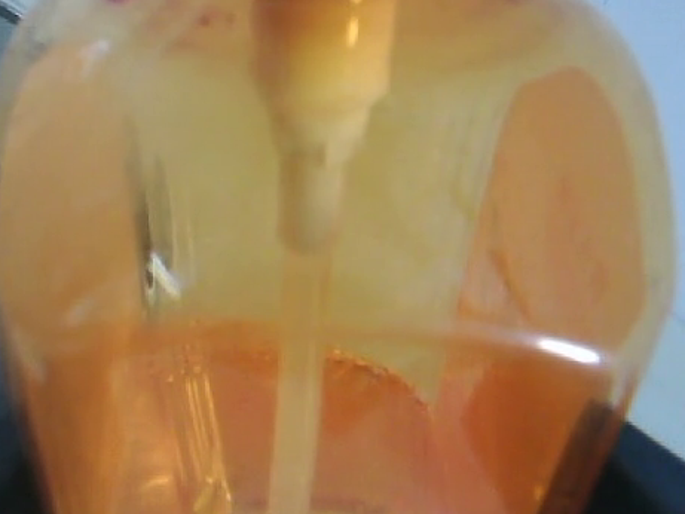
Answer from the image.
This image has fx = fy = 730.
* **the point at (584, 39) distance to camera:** 15.1 inches
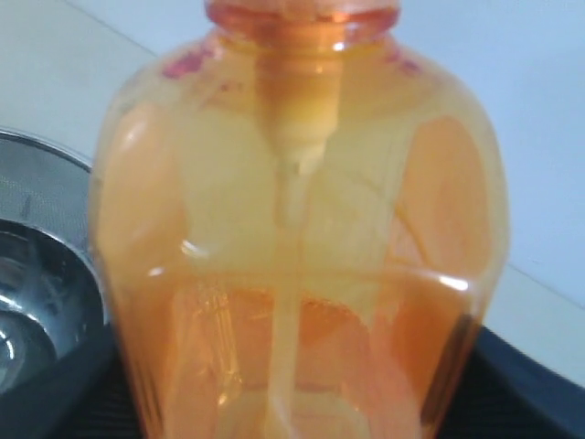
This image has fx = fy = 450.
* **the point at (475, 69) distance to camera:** 14.1 inches
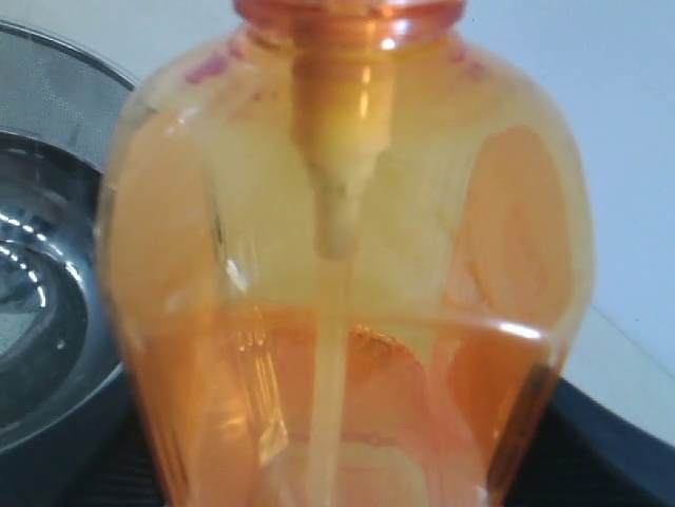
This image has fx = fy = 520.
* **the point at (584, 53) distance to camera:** 12.4 inches
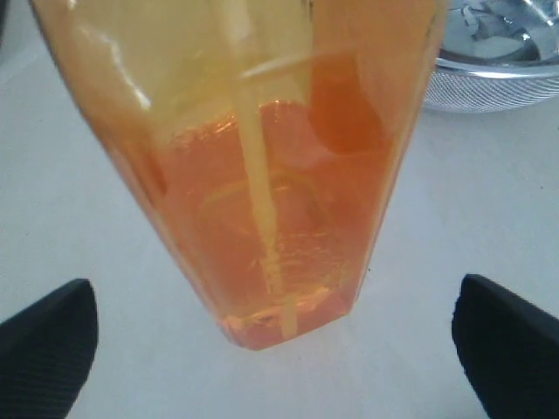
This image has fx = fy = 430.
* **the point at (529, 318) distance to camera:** 3.3 inches
